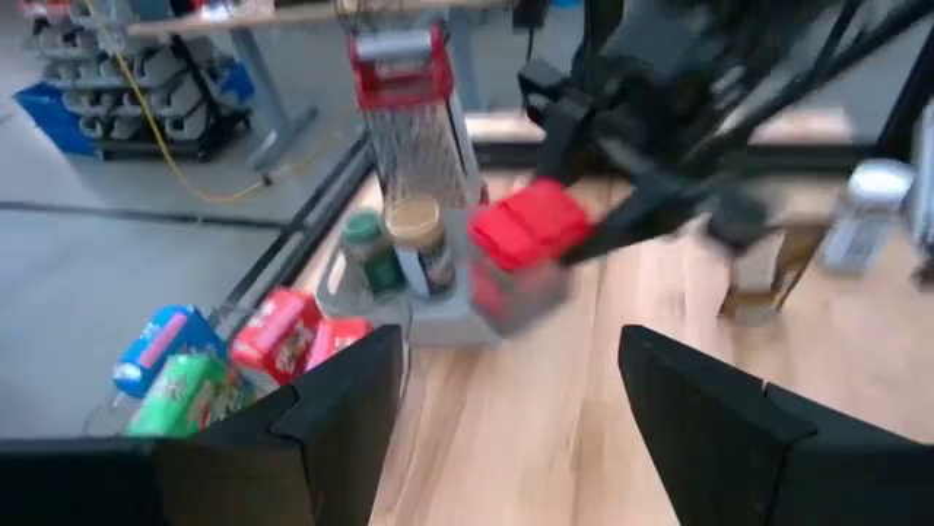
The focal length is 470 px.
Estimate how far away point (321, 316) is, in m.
0.438
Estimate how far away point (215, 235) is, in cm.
236.3
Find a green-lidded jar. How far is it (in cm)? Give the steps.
Location: (368, 250)
Edge pixels: (354, 211), (384, 295)
Apparent size = sqrt((384 - 354)^2 + (295 - 211)^2) = 89 px
True size ≈ 9.9 cm
Depth = focal length * true size / apparent size = 470 * 9.9 / 89 = 52.3 cm
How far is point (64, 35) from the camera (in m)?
2.683
